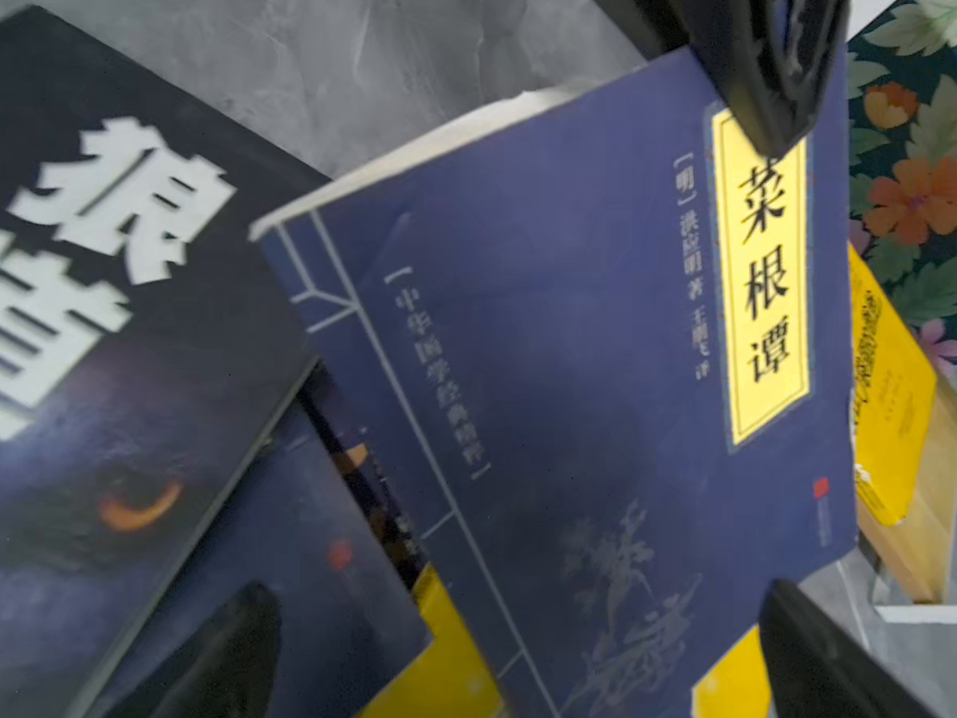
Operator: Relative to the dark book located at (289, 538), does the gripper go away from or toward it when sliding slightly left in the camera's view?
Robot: toward
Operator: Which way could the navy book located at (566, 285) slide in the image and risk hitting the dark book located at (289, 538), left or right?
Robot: left
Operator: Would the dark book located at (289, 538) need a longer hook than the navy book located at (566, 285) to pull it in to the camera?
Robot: yes
